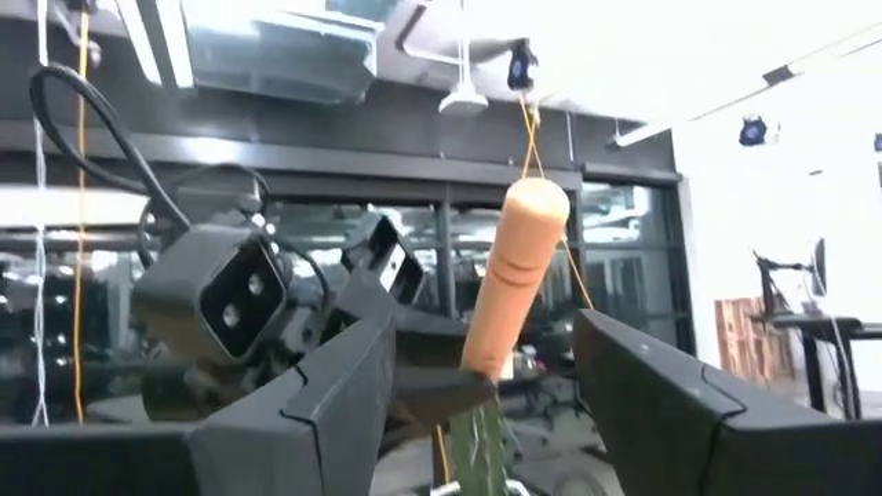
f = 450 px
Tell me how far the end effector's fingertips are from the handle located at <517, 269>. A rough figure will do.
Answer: 2 centimetres
